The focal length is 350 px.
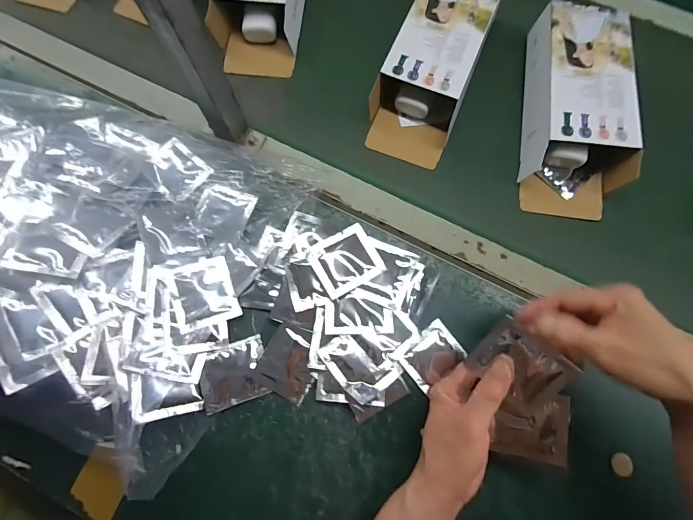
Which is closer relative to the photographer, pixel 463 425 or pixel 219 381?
pixel 463 425

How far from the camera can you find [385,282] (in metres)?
0.377

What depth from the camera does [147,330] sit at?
357 millimetres

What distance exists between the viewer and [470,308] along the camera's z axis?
1.274 feet

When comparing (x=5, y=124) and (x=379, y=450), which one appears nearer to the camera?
(x=379, y=450)

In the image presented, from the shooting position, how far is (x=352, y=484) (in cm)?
34.9

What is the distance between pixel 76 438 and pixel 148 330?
126mm

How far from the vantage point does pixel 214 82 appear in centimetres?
35.4

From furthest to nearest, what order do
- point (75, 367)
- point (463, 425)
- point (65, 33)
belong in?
1. point (65, 33)
2. point (75, 367)
3. point (463, 425)

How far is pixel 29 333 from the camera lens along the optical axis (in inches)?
12.76

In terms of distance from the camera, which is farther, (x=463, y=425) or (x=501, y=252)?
(x=501, y=252)

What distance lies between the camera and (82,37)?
21.30 inches

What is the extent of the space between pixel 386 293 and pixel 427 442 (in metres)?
0.144

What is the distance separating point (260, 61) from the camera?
481 millimetres

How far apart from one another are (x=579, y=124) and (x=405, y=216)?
215mm

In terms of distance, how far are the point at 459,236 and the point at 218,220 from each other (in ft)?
0.934

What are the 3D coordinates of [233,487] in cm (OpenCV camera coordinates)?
(-11.3, 22.8, 35.1)

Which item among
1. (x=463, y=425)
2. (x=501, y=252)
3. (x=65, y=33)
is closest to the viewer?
(x=463, y=425)

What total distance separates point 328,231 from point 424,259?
0.117m

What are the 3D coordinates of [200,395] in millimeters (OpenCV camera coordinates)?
(-150, 139, 360)

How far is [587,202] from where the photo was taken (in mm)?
419

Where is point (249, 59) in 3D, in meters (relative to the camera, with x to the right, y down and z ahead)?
(-0.133, -0.275, 0.480)

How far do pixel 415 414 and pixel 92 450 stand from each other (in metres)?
0.331
